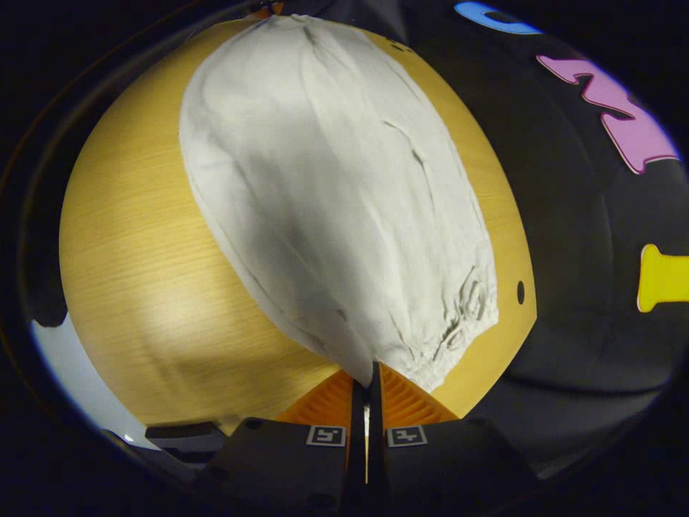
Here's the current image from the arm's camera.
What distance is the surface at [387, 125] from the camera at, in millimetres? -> 211 millimetres
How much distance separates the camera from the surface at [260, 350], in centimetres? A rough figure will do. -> 13 centimetres
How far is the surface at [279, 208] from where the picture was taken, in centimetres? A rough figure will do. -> 14 centimetres
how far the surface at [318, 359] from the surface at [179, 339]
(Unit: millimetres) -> 97 millimetres
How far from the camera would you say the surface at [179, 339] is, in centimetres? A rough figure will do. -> 11 centimetres
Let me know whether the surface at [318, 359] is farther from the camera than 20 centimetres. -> no
